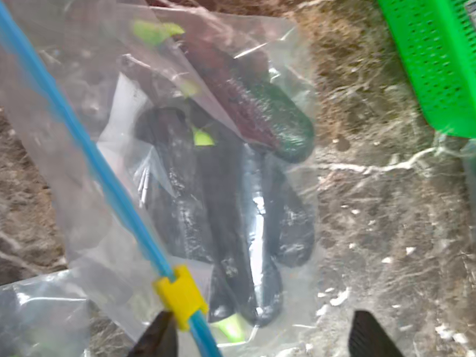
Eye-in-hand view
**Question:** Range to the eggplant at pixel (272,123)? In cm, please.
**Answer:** about 32.4 centimetres

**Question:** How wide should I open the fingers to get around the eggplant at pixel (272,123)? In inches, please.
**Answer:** about 1.7 inches

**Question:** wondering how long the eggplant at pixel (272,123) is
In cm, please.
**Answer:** about 14.3 centimetres

